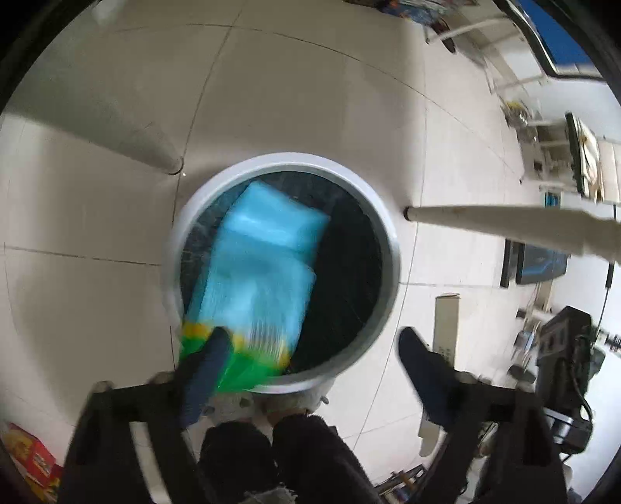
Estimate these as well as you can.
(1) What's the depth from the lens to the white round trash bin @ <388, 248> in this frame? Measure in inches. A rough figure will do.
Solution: 10 inches.
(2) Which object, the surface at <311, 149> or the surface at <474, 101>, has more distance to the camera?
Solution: The surface at <474, 101>.
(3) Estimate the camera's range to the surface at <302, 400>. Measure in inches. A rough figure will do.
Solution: 19 inches.
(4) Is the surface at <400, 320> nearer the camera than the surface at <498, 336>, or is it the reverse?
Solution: The surface at <400, 320>.
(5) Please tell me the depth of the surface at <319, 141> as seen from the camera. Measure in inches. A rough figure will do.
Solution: 19 inches.
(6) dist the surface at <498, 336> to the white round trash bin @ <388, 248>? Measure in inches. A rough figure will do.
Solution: 51 inches.
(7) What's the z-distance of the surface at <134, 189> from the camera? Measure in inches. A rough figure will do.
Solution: 14 inches.
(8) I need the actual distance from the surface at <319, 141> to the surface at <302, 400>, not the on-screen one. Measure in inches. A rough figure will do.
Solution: 23 inches.
